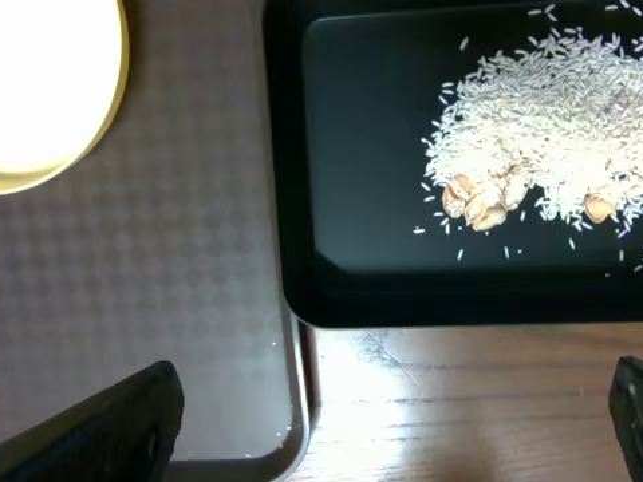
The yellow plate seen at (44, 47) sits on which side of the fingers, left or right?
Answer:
Left.
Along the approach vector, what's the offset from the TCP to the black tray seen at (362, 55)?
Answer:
20.5 cm.
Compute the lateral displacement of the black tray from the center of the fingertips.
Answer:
1.6 cm left.
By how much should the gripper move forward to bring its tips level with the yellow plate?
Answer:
21.8 cm.
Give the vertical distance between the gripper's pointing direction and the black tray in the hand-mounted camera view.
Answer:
6.4 cm up.
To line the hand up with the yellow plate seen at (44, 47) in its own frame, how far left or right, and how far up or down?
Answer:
21.3 cm left; 6.9 cm up.
